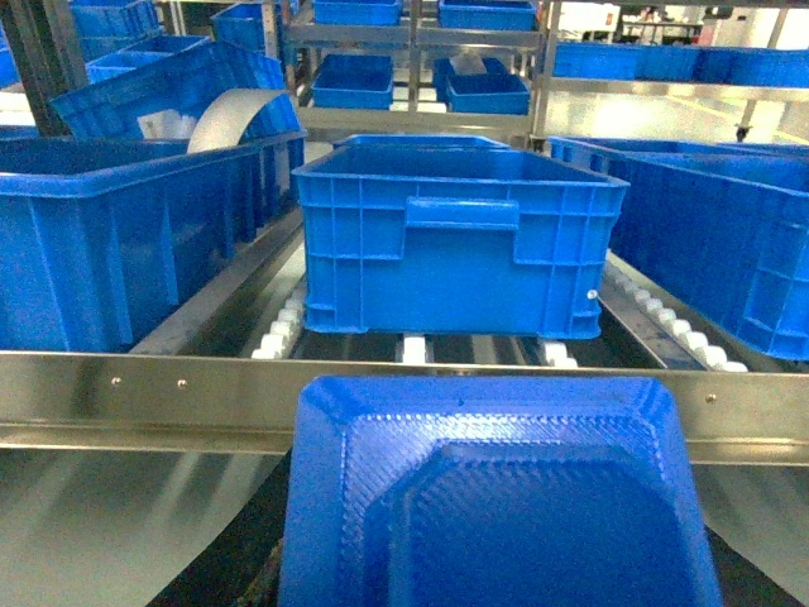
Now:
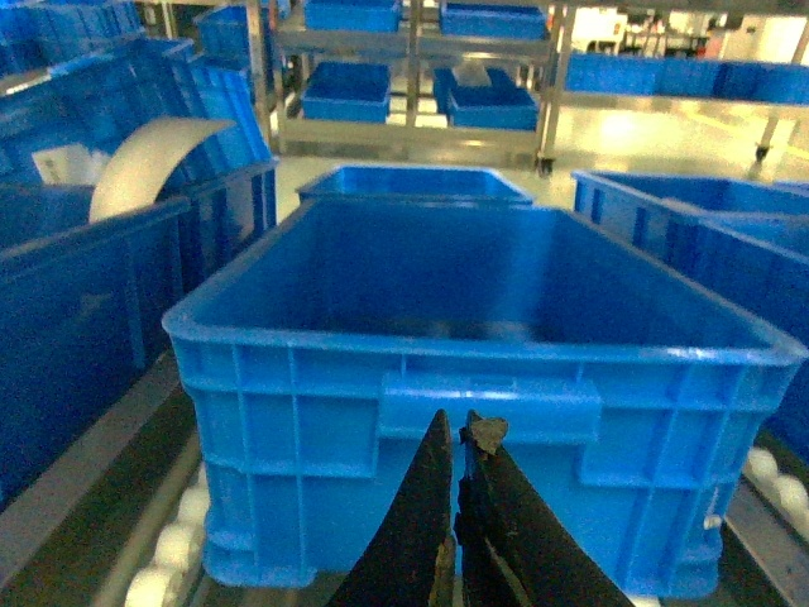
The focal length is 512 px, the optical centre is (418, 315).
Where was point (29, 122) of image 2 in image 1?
[139, 92]
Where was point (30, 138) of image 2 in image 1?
[138, 105]
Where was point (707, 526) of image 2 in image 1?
[589, 297]
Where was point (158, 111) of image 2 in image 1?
[230, 85]
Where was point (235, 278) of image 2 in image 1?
[317, 166]
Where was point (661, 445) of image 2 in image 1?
[555, 238]
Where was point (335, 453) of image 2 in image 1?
[381, 245]
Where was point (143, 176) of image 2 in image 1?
[227, 128]
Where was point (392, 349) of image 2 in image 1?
[412, 179]
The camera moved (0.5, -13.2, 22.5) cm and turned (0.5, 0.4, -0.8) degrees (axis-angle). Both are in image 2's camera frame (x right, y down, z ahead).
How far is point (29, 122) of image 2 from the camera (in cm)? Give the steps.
Same point in image 1: (139, 92)
Lens distortion: small
With the camera's turn undone = (139, 92) rotated by (-0.5, -0.4, 0.8) degrees = (139, 93)
Parallax in x = 139 - 29 = 110 px
Pixels from centre = 139 - 418 = -279 px
Depth = (focal length × move right - pixels from centre × move ahead) / parallax = (512 × 0.5 - (-279) × 22.5) / 110 = (256 - (-6277.5)) / 110 = 6533.5 / 110 = 59.4 cm
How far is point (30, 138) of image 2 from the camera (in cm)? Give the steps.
Same point in image 1: (138, 105)
Lens distortion: small
With the camera's turn undone = (138, 105) rotated by (-0.5, -0.4, 0.8) degrees = (137, 106)
Parallax in x = 137 - 30 = 107 px
Pixels from centre = 137 - 418 = -281 px
Depth = (focal length × move right - pixels from centre × move ahead) / parallax = (512 × 0.5 - (-281) × 22.5) / 107 = (256 - (-6322.5)) / 107 = 6578.5 / 107 = 61.5 cm
